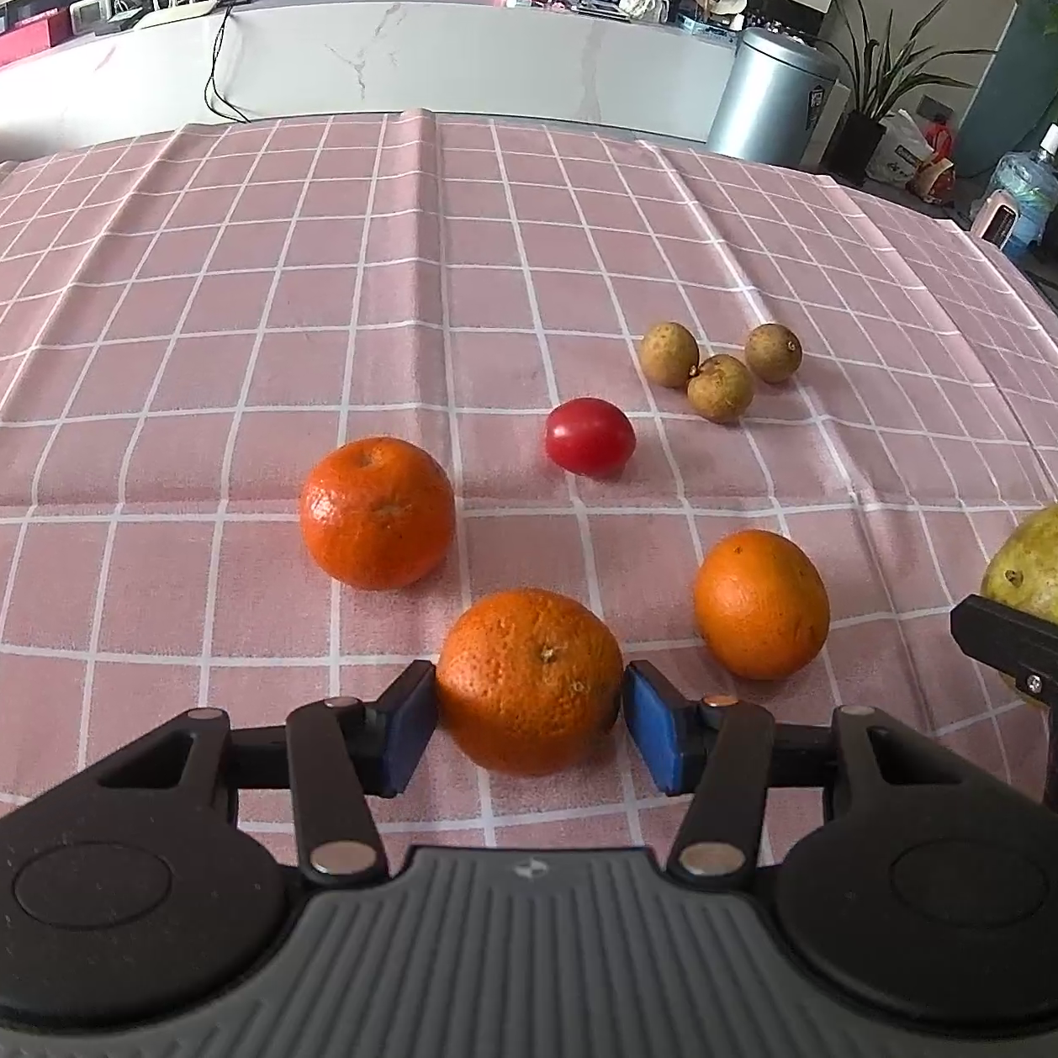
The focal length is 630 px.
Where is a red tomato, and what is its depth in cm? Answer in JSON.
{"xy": [589, 436], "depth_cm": 20.3}
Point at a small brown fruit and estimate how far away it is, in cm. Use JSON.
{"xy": [669, 350], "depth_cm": 23.3}
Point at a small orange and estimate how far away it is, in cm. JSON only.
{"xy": [762, 604], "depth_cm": 16.1}
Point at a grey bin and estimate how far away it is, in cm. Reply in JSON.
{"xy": [776, 92], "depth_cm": 113.2}
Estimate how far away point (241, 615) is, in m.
0.171
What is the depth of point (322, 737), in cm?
8.8
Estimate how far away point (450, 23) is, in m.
1.114
